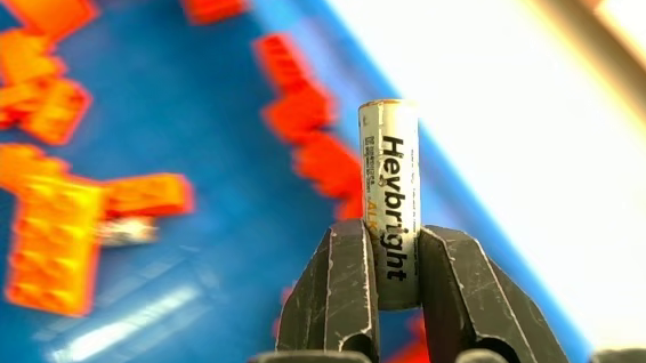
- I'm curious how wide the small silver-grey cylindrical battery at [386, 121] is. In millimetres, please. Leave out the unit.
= 13
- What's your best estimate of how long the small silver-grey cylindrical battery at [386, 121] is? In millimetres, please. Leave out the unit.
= 46
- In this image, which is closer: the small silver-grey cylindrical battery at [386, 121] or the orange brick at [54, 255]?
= small silver-grey cylindrical battery
